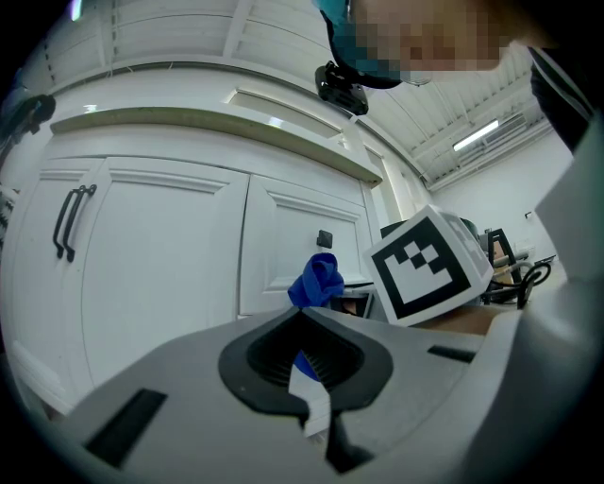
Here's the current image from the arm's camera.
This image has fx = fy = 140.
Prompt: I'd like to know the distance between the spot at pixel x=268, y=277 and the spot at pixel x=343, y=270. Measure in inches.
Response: ~6.0 inches.

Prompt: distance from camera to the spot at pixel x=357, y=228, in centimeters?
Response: ~32.3 centimeters.

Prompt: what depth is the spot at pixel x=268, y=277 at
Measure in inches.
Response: ~8.0 inches.

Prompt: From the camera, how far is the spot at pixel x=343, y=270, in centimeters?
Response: ~27.6 centimeters.

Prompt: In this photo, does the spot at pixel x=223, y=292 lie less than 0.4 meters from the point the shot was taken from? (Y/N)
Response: Y.

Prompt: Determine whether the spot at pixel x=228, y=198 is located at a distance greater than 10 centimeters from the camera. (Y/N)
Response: Y.

